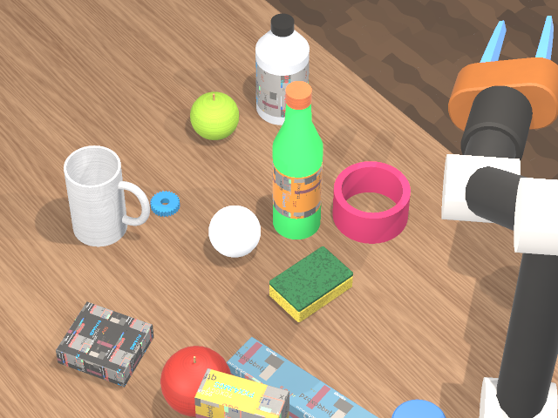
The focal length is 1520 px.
(1) Can you estimate how wide the roll of tape at (x=376, y=183) actually is (metres)?
Solution: 0.09 m.
(2) Hey, how wide's the gear at (x=165, y=208) (metres)?
Solution: 0.04 m.
